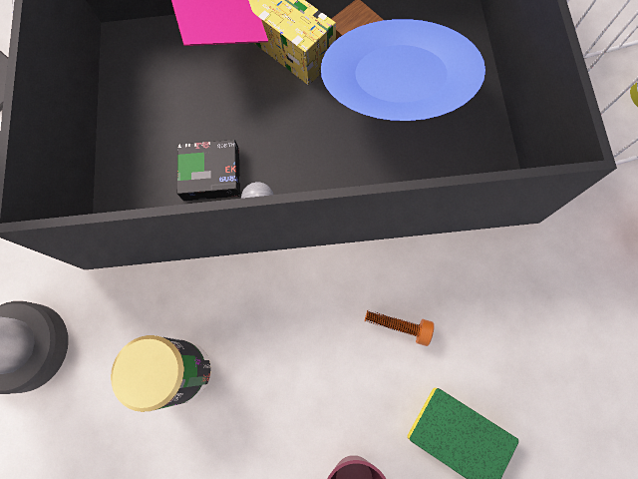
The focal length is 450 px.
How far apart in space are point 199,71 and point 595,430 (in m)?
0.697

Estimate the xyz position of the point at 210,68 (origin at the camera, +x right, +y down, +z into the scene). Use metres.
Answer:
(-0.160, -0.253, 0.669)

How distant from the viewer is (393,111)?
20.30 inches

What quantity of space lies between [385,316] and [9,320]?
436 millimetres

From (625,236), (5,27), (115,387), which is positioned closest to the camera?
(115,387)

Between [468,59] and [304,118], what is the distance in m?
0.226

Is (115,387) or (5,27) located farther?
(5,27)

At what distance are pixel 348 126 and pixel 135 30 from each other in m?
0.366

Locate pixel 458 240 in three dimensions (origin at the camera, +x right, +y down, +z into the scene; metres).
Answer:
(0.181, 0.002, 0.587)

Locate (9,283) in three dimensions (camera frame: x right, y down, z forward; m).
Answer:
(-0.408, 0.058, 0.595)

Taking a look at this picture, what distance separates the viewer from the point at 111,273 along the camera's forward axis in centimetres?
59.3

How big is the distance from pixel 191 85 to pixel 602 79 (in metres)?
0.590

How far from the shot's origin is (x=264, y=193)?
57.0cm

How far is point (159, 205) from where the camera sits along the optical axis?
61.4 centimetres

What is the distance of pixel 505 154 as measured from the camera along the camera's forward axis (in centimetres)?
61.4

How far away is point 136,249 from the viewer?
20.90 inches

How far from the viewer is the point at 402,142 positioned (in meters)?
0.625

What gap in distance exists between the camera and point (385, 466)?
519 mm

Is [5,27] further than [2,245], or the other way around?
[5,27]

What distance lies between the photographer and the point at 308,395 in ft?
1.782

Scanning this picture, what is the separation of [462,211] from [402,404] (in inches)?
9.36

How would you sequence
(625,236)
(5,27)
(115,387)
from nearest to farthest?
(115,387)
(625,236)
(5,27)
